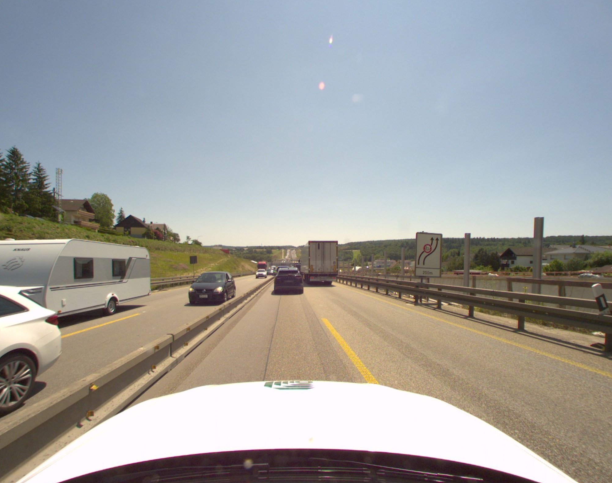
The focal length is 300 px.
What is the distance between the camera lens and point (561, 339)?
6473 millimetres

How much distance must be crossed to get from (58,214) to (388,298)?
64.7 metres

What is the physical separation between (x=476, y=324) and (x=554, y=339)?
6.15 feet

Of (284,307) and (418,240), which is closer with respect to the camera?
(284,307)

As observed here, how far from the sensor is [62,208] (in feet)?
216

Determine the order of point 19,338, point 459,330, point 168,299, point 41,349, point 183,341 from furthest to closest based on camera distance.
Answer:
point 168,299 > point 459,330 > point 183,341 > point 41,349 > point 19,338

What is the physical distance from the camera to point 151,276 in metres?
12.8

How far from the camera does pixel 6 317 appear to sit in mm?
2972

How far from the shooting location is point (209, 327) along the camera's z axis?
22.5 feet

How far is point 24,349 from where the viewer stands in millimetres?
3058

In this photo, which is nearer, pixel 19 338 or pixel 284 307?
pixel 19 338

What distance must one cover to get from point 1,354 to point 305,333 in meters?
5.26

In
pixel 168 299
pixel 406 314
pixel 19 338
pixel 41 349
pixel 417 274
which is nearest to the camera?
pixel 19 338

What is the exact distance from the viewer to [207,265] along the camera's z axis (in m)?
76.4

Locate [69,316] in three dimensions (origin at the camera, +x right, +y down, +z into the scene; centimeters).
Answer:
(-334, 103, 388)

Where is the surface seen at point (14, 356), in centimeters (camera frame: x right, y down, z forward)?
(-320, 124, 294)

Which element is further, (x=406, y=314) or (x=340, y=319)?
(x=406, y=314)

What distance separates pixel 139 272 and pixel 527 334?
12971 millimetres

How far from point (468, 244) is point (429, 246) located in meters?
6.05

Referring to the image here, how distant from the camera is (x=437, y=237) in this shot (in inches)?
556

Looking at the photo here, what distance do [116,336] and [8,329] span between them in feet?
13.1

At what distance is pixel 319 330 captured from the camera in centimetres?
720

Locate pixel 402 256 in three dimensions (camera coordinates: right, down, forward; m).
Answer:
(8.84, 1.49, 28.44)
